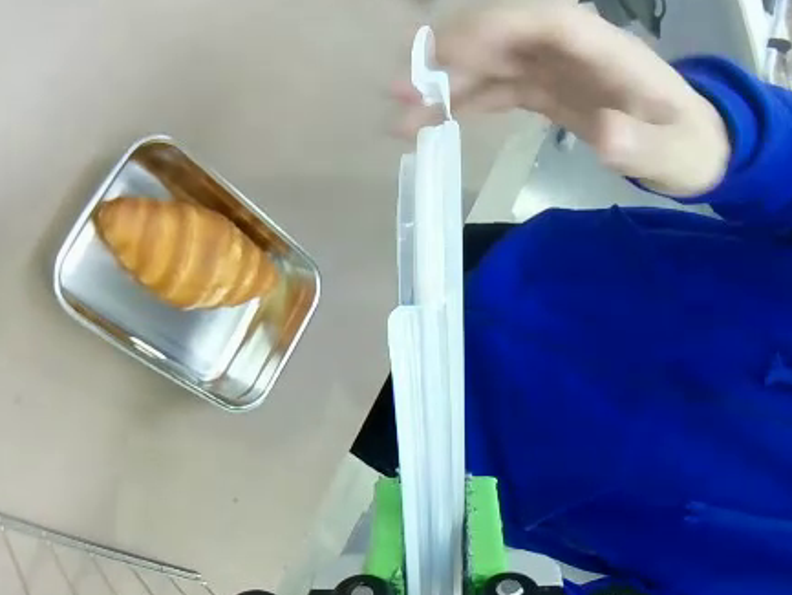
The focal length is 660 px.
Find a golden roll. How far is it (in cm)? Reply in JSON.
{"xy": [181, 249], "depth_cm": 42.2}
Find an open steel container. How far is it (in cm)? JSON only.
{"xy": [194, 341], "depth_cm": 48.6}
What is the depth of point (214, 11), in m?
0.448
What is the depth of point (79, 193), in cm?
40.3
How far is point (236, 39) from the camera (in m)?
0.466
